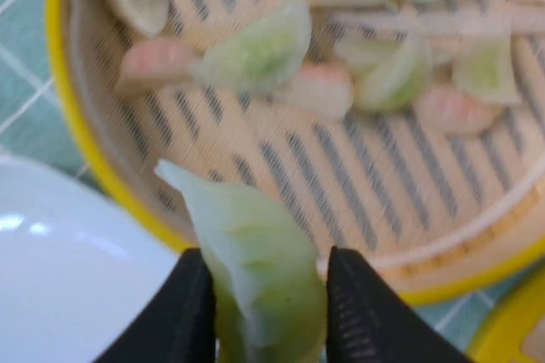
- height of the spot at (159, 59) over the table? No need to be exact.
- Its height is 4 centimetres.
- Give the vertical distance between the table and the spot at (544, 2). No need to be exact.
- Its height is 4 centimetres.
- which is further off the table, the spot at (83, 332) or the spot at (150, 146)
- It's the spot at (150, 146).
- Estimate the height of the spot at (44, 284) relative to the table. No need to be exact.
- Its height is 0 centimetres.
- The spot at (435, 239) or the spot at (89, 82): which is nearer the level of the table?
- It's the spot at (435, 239).
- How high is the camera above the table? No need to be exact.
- The camera is at 30 centimetres.
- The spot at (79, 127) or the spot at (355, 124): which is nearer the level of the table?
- The spot at (355, 124) is lower.
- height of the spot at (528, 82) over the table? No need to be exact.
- Its height is 4 centimetres.
